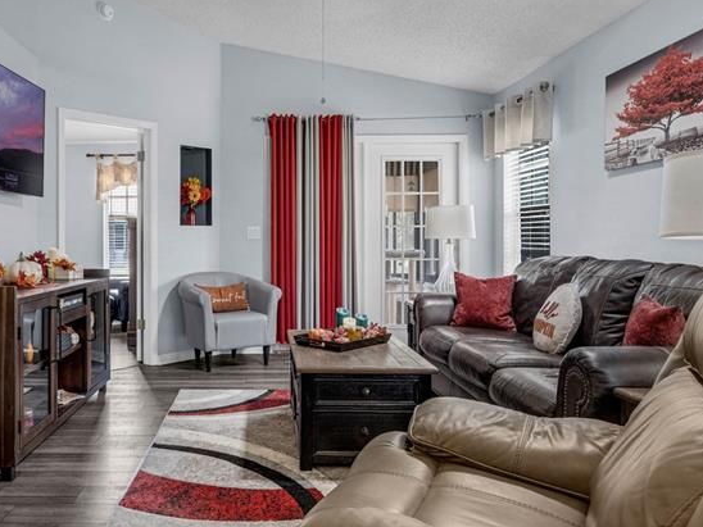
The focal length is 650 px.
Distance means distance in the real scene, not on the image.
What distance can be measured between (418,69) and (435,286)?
2.01 meters

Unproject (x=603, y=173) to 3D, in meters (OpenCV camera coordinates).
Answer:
(1.62, -0.60, 4.61)

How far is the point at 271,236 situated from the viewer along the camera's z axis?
6055 millimetres

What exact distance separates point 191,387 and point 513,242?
323 cm

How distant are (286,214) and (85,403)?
2.69 metres

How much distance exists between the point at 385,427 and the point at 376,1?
2924 mm

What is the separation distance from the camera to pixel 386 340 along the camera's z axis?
3.67m

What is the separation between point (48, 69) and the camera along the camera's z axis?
168 inches

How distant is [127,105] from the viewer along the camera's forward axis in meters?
4.94

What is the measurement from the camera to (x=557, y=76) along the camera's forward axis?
205 inches

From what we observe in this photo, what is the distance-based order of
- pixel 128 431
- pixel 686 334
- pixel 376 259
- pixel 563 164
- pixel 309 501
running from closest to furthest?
pixel 686 334
pixel 309 501
pixel 128 431
pixel 563 164
pixel 376 259

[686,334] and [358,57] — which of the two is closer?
[686,334]

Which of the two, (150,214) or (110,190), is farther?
(110,190)

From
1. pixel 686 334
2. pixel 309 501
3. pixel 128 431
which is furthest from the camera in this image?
pixel 128 431

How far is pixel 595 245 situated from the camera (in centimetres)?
472

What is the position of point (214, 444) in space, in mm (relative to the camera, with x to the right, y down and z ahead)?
(-717, 937, 3309)

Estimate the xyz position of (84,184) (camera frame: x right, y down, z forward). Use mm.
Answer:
(-3510, -1045, 8018)

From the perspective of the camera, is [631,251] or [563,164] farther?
[563,164]

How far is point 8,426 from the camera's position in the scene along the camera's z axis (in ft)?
8.78

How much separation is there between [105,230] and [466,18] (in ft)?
18.0

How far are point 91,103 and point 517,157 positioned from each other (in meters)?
3.70

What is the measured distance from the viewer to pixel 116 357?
5.57 meters

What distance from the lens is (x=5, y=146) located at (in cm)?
345
